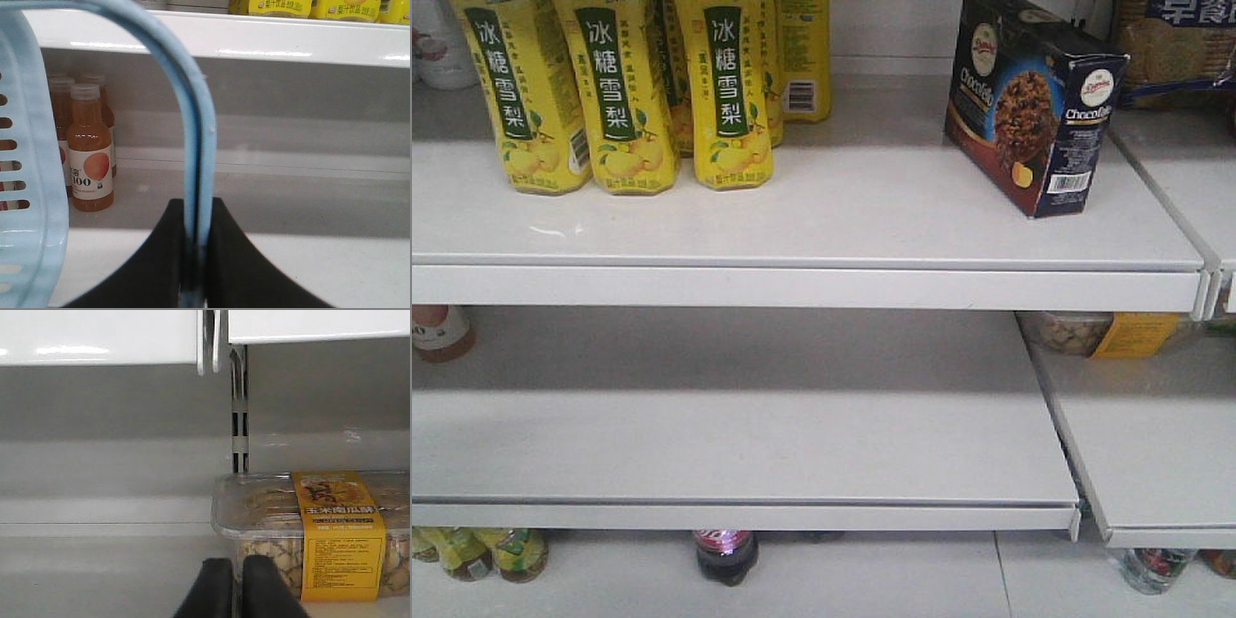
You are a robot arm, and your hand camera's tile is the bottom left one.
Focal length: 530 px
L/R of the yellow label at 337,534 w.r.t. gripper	right
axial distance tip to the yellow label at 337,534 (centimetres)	31.6
